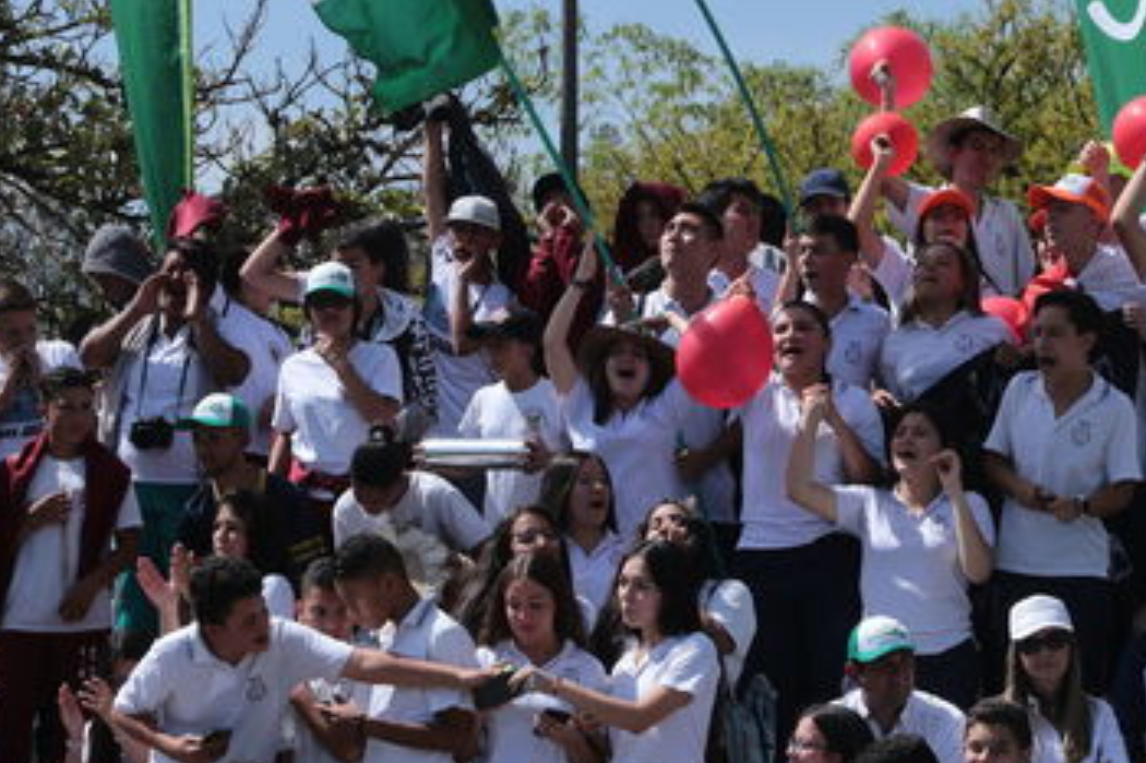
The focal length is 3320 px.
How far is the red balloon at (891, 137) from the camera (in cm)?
1276.6
